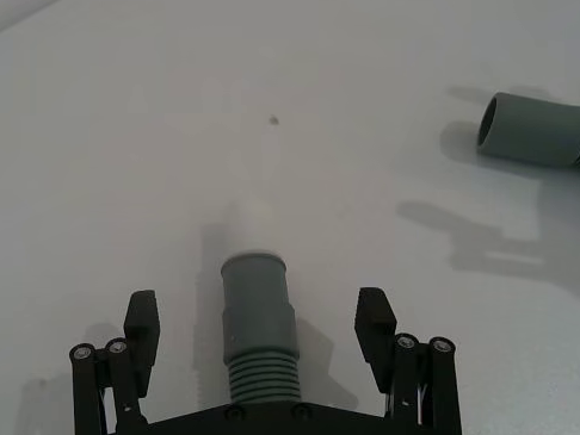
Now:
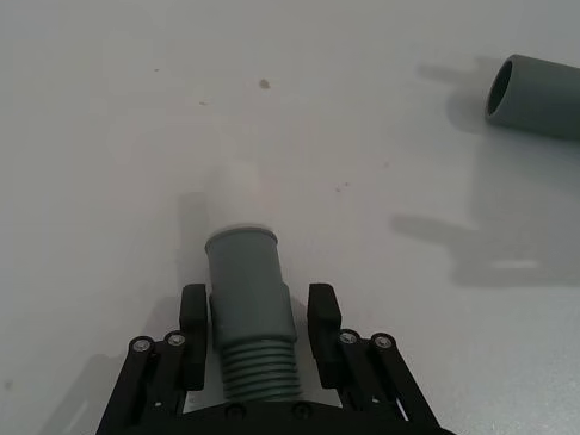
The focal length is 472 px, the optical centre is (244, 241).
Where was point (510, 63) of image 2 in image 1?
[494, 100]
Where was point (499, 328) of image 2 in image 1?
[489, 337]
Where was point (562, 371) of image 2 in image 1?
[551, 377]
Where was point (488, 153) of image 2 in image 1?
[481, 182]
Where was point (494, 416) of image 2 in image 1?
[484, 416]
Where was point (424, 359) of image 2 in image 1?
hidden
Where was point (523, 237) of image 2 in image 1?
[514, 257]
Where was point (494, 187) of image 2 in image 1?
[486, 212]
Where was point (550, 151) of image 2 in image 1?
[541, 180]
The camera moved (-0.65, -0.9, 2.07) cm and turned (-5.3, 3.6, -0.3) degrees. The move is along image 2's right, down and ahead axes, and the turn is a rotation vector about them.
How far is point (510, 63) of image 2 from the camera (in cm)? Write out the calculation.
Match in image 1: (494, 100)
Lens distortion: small
With the camera's turn undone = (494, 100) rotated by (5.3, -3.6, 0.3) degrees = (465, 57)
Shift in x = 465 - 510 = -45 px
Pixels from centre = 465 - 244 = 221 px
Depth = (focal length * move right - pixels from centre * move ahead) / shift = (472 * (-0.65) - 221 * 2.07) / (-45) = (-306.8 - 457.47) / (-45) = -764.27 / (-45) = 17.0 cm
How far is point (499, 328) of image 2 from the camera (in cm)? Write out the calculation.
Match in image 1: (489, 337)
Lens distortion: small
With the camera's turn undone = (489, 337) rotated by (5.3, -3.6, 0.3) degrees = (449, 291)
Shift in x = 449 - 499 = -50 px
Pixels from centre = 449 - 244 = 205 px
Depth = (focal length * move right - pixels from centre * move ahead) / shift = (472 * (-0.65) - 205 * 2.07) / (-50) = (-306.8 - 424.35) / (-50) = -731.15 / (-50) = 14.6 cm
